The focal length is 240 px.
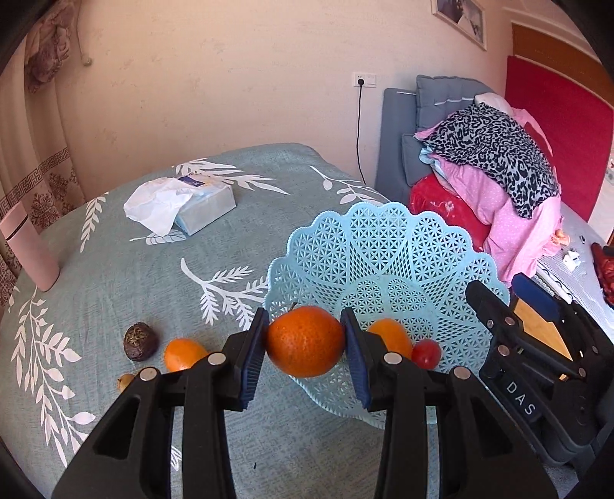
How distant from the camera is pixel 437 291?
0.224 m

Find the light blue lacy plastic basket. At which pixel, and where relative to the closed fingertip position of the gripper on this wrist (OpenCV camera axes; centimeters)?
(383, 249), offset (8.9, -4.0, 12.3)

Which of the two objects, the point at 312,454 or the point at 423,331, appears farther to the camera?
the point at 423,331

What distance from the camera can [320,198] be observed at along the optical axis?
374 millimetres

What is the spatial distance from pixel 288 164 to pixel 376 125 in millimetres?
1143

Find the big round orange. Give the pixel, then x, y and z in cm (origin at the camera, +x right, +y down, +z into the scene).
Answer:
(304, 341), at (0.0, 3.7, 9.4)

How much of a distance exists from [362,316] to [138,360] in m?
0.227

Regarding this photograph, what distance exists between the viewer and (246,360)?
7.8 centimetres

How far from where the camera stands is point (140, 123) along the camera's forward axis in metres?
0.715

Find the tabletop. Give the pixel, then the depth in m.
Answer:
[115, 288], 0.240 m

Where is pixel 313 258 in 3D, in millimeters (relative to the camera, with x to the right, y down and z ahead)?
(9, 5, 233)

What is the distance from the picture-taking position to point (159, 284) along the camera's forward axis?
24.8cm

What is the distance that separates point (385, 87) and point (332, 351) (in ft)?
5.172

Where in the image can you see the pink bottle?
(28, 249)

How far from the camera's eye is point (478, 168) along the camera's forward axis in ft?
2.917

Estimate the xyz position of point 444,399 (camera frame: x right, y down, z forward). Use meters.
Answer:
(0.048, 0.050, 0.059)

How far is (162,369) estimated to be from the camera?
176mm

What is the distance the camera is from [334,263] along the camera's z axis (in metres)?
0.247

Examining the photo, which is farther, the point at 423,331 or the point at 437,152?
the point at 437,152

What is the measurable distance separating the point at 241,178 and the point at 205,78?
75.2cm

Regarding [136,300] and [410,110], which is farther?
[410,110]
